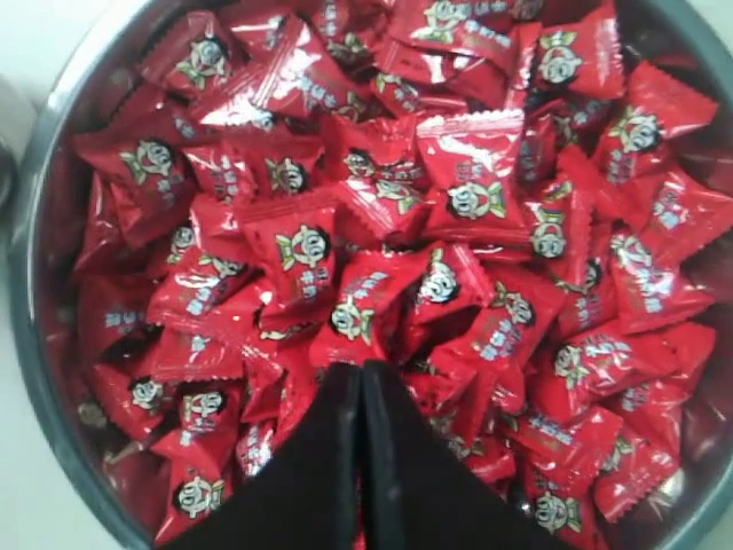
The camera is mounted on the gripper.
how far in front of the tool tip is the bowl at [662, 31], along the approach
73 millimeters
Up-down offset from the TCP line to the bowl, per the wrist camera?
74 millimeters up
Which way must you shift to be aligned with the bowl: left or right?
right
